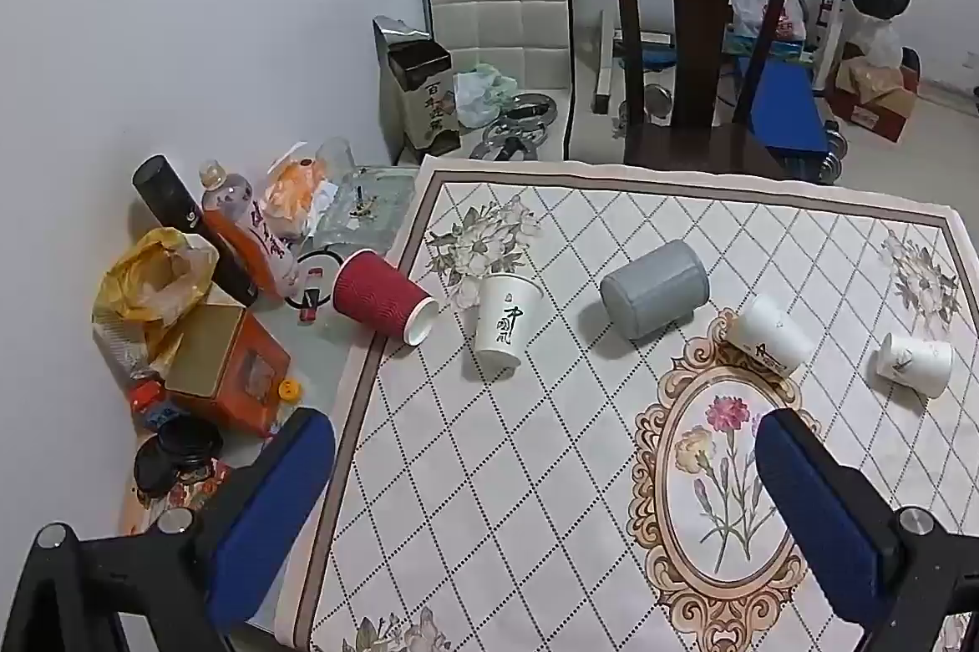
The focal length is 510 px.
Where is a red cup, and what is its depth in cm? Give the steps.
Pixel: (382, 295)
Edges: (337, 271), (432, 324)
Size in pixels = √((432 − 337)² + (324 − 271)²) = 109 px
Physical size ≈ 12.8 cm
Depth = focal length × physical size ÷ size in pixels = 510 × 12.8 ÷ 109 = 59.9 cm
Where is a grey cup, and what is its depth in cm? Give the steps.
Pixel: (653, 289)
Edges: (638, 258), (674, 325)
Size in pixels = √((674 − 638)² + (325 − 258)²) = 76 px
Physical size ≈ 8.5 cm
Depth = focal length × physical size ÷ size in pixels = 510 × 8.5 ÷ 76 = 57.0 cm
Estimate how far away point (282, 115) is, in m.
0.773
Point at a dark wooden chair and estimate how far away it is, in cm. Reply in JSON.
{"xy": [693, 55], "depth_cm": 118.2}
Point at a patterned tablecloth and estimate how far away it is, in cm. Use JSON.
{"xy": [539, 489], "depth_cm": 48.4}
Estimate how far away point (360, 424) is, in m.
0.533
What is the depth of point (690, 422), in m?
0.518
